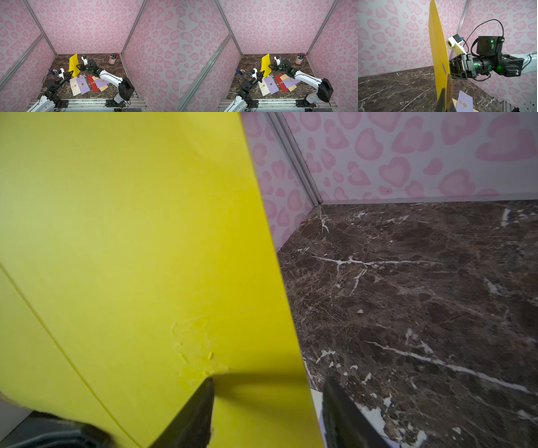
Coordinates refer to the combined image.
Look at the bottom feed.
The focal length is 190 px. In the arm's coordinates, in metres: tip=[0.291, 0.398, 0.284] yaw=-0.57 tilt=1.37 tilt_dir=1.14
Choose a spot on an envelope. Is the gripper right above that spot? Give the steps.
Envelope: pixel (131, 243)
Where the gripper would land: (268, 388)
Offset right in the picture ≈ -0.001 m
Offset up in the picture ≈ 0.018 m
Picture right, in the arm's axes = (cos(yaw), sin(yaw)) = (cos(-0.57), sin(-0.57)) = (0.842, -0.540)
Picture up, in the arm's axes = (-sin(yaw), cos(yaw)) = (0.540, 0.842)
Move = offset right × picture right + offset up × picture up = -0.001 × (0.842, -0.540) + 0.018 × (0.540, 0.842) = (0.009, 0.016) m
Goal = tip + move = (0.291, 0.398) + (0.009, 0.016) = (0.300, 0.414) m
Length of the move = √(0.009² + 0.016²) = 0.018 m
Lined up (within 0.02 m)? 0.018 < 0.02, so yes
